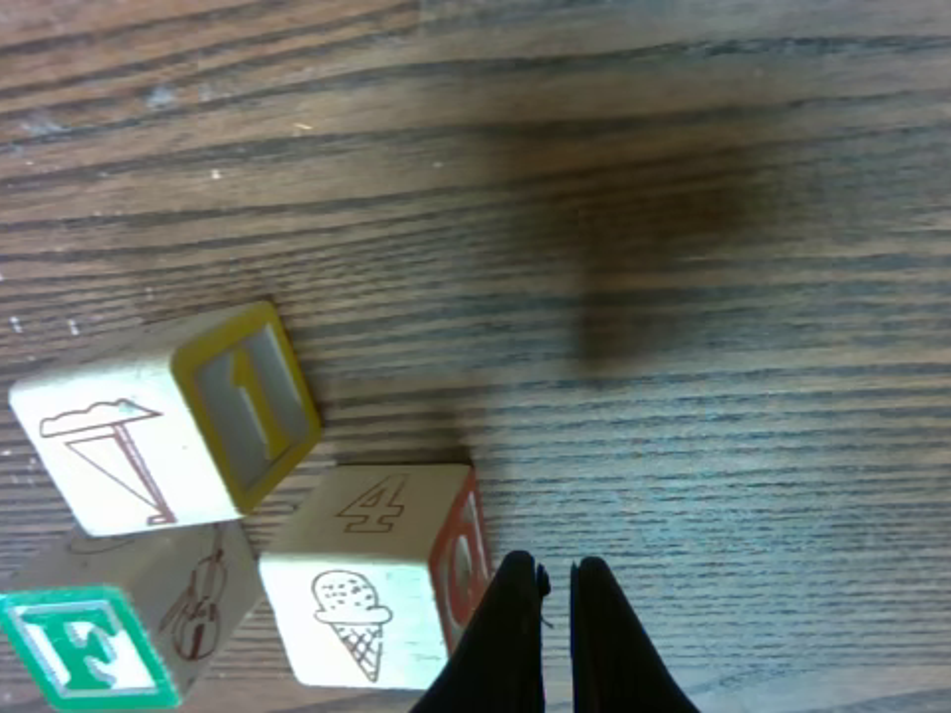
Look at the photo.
Determine the lateral and vertical displacement of the end effector required to align it with the green-faced cube in the gripper frame.
1) left by 0.081 meters and down by 0.018 meters
2) right by 0.081 meters and down by 0.018 meters
=> 1)
how far ahead along the gripper direction is the green-faced cube
1) 0.012 meters
2) 0.025 meters
=> 1)
